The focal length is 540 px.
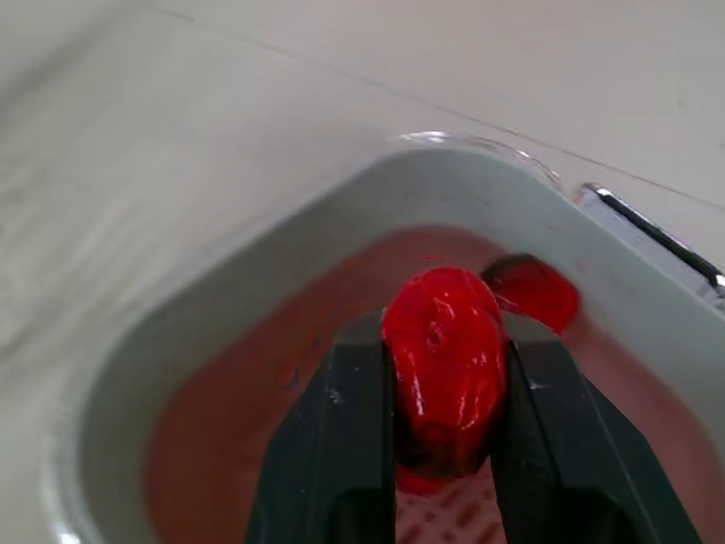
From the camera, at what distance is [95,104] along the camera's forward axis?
27.4 cm

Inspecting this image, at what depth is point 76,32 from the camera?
305 mm

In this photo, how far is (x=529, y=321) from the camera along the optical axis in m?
0.082

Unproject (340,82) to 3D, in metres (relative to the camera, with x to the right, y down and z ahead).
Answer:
(-0.011, -0.100, 0.283)

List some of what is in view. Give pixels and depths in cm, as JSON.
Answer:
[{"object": "single red cherry", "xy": [441, 361], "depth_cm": 7.3}]

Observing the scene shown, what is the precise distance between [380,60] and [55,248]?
0.186m

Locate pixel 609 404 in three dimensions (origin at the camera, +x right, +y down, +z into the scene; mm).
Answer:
(31, 17, 64)

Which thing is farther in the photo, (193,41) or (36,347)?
(193,41)

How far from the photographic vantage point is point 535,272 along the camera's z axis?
164 millimetres

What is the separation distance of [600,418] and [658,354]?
12.0 centimetres

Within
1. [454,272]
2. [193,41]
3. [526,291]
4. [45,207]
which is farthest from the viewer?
[193,41]

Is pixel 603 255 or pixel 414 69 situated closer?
pixel 603 255

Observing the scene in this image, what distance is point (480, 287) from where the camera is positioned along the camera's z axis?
83mm

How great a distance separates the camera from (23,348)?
20.4cm

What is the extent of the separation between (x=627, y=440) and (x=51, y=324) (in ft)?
0.694

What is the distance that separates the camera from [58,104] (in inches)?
10.77

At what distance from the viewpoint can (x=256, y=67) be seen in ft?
0.949

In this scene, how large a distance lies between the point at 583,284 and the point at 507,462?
4.55 inches
